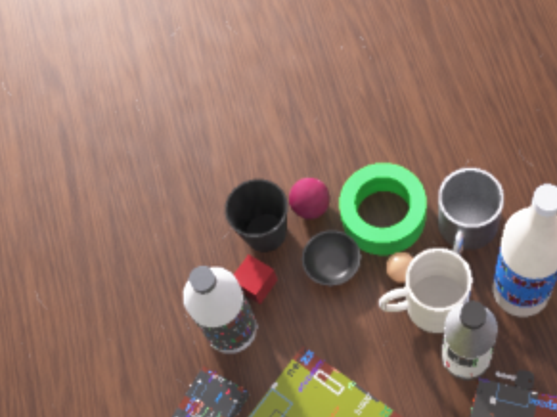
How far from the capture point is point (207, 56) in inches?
59.53

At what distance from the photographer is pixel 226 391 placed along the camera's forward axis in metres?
1.276

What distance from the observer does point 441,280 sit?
4.334 ft

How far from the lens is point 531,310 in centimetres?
127.0

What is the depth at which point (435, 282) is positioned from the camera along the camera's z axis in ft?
4.334

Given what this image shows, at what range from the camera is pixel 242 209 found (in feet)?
4.449

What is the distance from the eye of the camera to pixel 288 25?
1516mm

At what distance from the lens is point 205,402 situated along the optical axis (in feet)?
4.178
